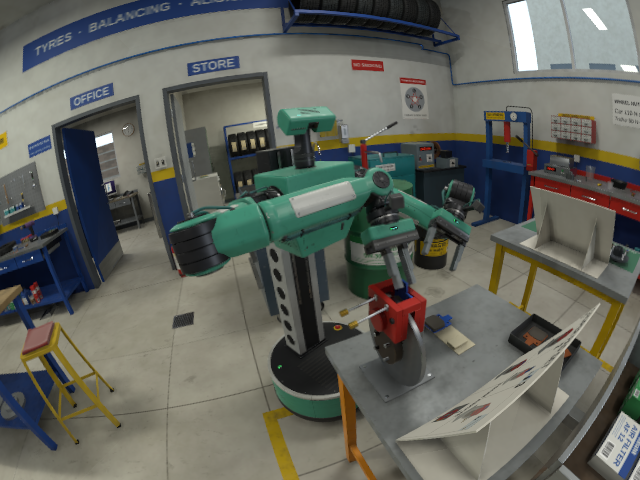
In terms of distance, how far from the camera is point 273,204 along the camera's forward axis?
1.593 ft

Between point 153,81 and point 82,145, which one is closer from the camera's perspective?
point 153,81

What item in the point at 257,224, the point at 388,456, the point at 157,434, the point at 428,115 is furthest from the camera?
the point at 428,115

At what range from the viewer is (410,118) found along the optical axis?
3.667m

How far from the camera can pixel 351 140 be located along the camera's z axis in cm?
348.1

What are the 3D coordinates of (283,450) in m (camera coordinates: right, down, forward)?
(-0.177, 1.019, 1.098)

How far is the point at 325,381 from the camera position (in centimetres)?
120.6

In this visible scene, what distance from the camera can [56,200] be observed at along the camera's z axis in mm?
2337

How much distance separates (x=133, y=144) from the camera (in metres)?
5.102

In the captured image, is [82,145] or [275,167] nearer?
[275,167]

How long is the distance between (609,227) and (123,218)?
7.493 meters

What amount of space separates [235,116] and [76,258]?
450.5cm

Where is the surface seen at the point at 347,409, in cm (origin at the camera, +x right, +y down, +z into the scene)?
(9.2, 56.8, 82.8)

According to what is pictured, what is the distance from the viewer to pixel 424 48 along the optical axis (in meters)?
3.377

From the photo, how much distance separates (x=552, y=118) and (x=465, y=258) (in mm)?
1991

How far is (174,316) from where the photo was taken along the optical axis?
224.0 cm

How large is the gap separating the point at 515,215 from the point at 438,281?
2098 mm

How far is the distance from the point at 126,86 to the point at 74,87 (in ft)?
2.358

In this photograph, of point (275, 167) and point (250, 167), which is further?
point (250, 167)

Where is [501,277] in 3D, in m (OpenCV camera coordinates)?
(1.689, 0.349, 2.243)

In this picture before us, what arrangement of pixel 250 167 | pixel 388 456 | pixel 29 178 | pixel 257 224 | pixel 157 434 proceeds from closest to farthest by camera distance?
pixel 257 224 < pixel 388 456 < pixel 157 434 < pixel 29 178 < pixel 250 167

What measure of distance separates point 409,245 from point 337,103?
213.3cm

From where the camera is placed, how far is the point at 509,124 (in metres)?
2.733
